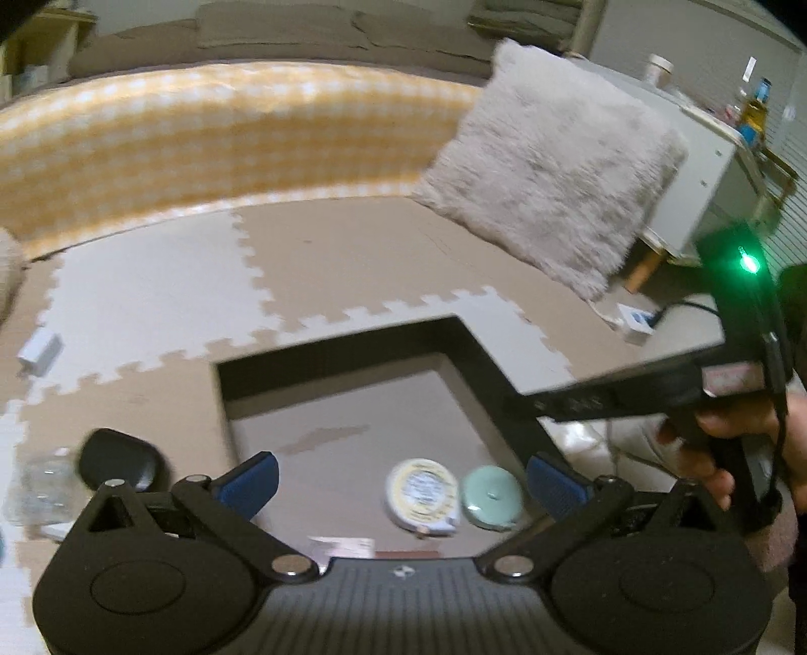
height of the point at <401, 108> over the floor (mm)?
171
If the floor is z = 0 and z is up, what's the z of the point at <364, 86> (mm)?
201
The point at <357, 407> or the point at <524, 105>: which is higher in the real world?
point at <524, 105>
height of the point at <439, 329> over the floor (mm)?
56
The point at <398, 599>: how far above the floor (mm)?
196
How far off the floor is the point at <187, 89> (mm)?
204
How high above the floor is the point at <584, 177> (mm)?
167
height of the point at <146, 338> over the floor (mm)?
0
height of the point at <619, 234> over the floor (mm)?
107
